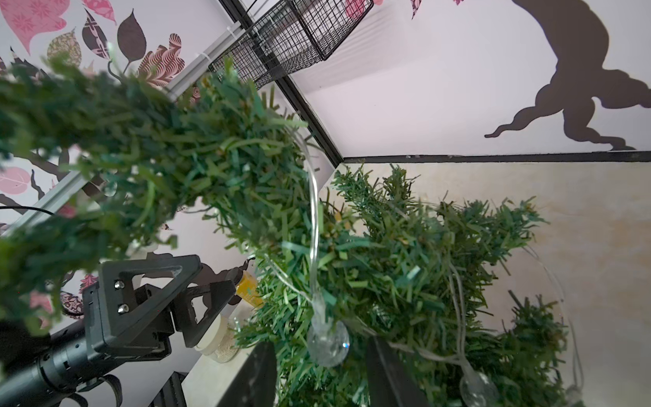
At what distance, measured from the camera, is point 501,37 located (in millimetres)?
417

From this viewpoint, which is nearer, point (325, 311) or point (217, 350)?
point (325, 311)

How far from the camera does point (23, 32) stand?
0.453 metres

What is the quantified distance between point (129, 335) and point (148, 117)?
0.210 metres

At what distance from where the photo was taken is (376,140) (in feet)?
2.451

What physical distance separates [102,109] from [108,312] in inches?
8.21

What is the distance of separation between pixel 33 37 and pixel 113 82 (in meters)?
0.667

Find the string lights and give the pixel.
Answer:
(315, 224)

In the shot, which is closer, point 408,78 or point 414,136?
point 408,78

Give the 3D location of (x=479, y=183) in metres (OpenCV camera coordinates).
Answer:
(0.295, -0.036, 0.505)

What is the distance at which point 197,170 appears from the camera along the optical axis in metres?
0.078

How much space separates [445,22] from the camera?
44.4 cm

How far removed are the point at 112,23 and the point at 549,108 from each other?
840 millimetres

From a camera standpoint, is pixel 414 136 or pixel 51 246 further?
pixel 414 136

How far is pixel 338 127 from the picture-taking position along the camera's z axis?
0.806m

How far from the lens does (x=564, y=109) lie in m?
0.434

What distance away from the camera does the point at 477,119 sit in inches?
20.91

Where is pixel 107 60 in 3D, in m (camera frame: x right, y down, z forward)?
(-0.449, -0.274, 0.529)

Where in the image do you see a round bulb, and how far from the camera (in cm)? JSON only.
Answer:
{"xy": [328, 345], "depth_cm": 9.7}
